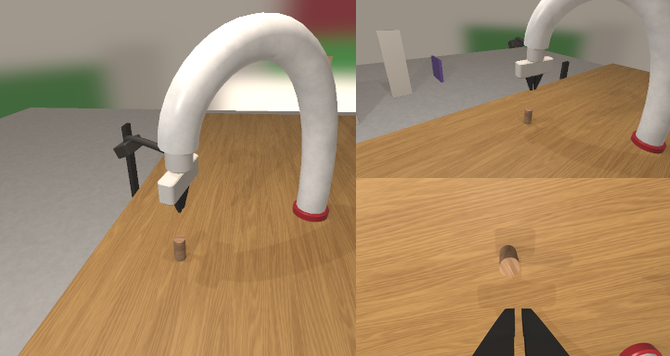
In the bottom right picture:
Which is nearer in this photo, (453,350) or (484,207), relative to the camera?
(484,207)

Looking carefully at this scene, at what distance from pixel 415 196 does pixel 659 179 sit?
0.340m

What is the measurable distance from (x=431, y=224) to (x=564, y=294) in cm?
24.7

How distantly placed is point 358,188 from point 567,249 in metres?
0.303

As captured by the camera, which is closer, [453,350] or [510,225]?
[510,225]

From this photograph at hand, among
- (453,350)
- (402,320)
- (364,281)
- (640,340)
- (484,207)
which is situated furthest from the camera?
(640,340)

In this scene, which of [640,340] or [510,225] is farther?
[640,340]

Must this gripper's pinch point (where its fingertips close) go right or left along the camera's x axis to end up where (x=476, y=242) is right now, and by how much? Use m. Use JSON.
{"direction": "left", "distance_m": 0.060}

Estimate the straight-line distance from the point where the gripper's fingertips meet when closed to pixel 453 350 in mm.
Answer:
264

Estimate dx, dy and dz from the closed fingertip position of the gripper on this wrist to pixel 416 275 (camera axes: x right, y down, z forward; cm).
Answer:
(-16.0, -2.5, 12.2)

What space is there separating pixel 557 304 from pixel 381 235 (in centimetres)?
30.5

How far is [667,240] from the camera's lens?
0.905ft

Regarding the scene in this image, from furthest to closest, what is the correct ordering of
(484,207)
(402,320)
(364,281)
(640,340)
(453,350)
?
(640,340)
(453,350)
(402,320)
(364,281)
(484,207)

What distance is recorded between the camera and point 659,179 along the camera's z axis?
9.36 inches

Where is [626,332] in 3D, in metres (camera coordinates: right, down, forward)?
(0.237, 0.136, 0.353)

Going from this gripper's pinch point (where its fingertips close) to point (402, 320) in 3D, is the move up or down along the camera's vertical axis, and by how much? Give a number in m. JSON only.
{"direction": "down", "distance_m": 0.059}

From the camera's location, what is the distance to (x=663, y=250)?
283mm

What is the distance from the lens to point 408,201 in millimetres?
228

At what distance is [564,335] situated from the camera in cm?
34.5

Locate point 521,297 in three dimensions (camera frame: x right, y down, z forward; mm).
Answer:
(14, 54, 301)

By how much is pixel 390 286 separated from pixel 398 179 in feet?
0.540

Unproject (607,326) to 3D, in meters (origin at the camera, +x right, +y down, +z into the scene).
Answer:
(0.192, 0.122, 0.344)

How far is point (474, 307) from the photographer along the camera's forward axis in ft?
0.995

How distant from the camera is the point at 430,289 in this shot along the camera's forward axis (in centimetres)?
28.3

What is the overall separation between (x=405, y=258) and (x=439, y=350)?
197 millimetres

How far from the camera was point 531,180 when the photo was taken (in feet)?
0.747

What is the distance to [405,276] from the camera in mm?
271
